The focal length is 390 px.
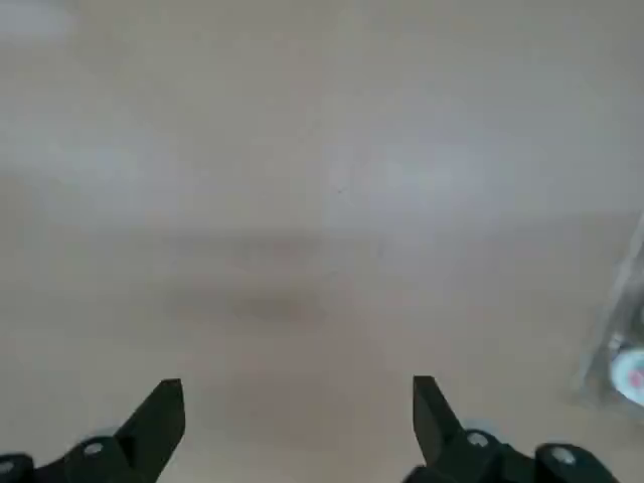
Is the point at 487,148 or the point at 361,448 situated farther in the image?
the point at 361,448

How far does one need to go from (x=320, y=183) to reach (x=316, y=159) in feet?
0.107

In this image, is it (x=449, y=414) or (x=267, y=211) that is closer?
(x=449, y=414)

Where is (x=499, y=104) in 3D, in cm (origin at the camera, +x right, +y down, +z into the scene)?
(22.8, -18.0, 50.0)

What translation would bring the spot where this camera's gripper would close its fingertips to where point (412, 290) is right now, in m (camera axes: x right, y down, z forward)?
(0.129, 0.010, 0.376)

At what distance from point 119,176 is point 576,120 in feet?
2.026

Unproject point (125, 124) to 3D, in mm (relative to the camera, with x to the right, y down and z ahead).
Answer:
(-276, -166, 540)

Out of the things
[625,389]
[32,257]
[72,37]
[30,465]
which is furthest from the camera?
[32,257]

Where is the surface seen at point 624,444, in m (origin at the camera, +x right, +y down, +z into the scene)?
(0.409, 0.273, 0.527)

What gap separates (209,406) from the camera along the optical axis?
57.0cm

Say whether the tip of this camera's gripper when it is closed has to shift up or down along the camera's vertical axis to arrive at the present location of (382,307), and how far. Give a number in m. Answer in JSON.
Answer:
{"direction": "down", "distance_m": 0.034}

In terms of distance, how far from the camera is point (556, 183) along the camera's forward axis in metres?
0.503

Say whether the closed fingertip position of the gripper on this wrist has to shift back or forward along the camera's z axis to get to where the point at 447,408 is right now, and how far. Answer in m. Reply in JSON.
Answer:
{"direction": "back", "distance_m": 0.043}

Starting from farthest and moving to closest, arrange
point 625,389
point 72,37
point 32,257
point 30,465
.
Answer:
point 32,257
point 72,37
point 625,389
point 30,465

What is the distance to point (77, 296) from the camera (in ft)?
1.875

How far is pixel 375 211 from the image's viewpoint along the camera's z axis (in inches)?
20.67

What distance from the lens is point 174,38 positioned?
52.3cm

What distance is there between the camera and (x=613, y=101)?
0.488m

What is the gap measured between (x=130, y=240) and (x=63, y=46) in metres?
0.282

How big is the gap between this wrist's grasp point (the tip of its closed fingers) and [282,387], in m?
0.434

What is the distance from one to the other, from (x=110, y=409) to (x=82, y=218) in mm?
289

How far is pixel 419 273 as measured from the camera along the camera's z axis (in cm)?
52.8

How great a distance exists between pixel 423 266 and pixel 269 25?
0.381m

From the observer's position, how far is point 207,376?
0.566m

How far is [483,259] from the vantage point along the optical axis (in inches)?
20.46

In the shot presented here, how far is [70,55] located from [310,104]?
342mm
